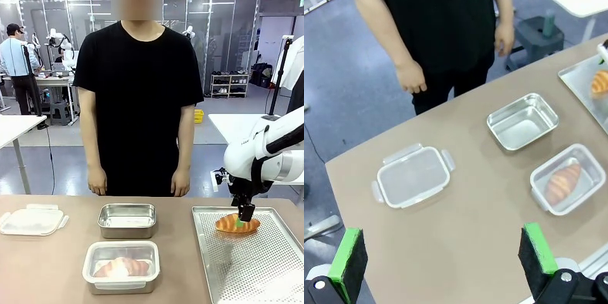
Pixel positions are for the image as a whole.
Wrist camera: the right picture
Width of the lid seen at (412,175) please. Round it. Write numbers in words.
Twenty-one centimetres
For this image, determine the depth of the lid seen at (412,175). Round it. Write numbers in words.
Seventy-six centimetres
